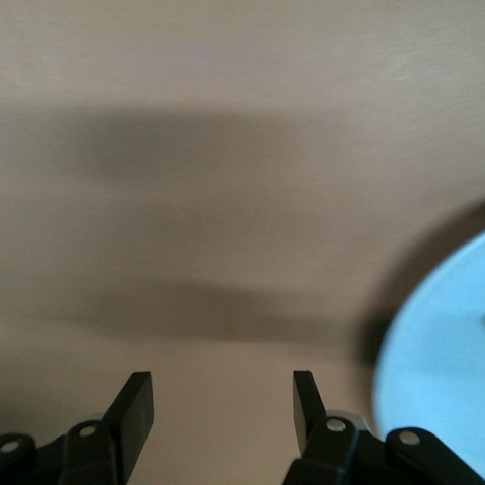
the blue plate near (448,405) horizontal offset from tool tip	right by 12.3 centimetres
the blue plate near (448,405) forward separation from the jaw tips along the gripper's pointing direction	4.8 centimetres
Aim at the blue plate near (448,405) image vertical direction	down
